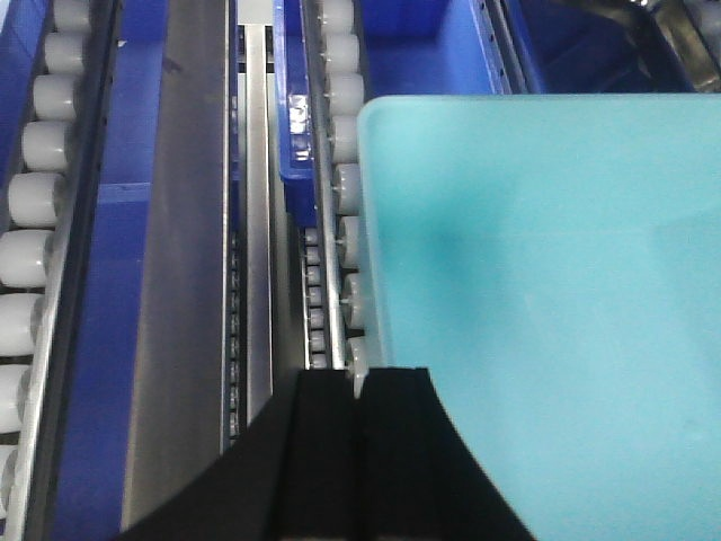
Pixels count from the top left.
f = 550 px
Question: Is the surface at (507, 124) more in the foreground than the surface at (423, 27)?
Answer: Yes

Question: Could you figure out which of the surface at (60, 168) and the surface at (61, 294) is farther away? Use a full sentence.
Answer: Of the surface at (60, 168) and the surface at (61, 294), the camera is farther from the surface at (60, 168).

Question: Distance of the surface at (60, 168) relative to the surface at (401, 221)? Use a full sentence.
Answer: A string stretched from the surface at (401, 221) to the surface at (60, 168) would measure 0.187 metres.

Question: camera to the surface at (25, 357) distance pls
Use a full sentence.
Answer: Looking through the camera, the surface at (25, 357) is about 0.252 metres away.

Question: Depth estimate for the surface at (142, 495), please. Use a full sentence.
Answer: The z-distance from the camera to the surface at (142, 495) is 0.239 metres.

